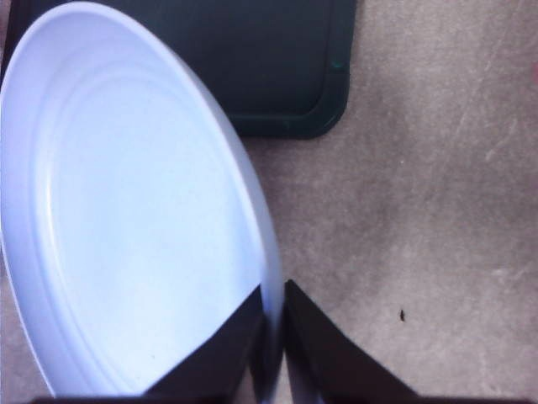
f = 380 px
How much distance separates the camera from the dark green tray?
The camera is 8.5 inches from the dark green tray.
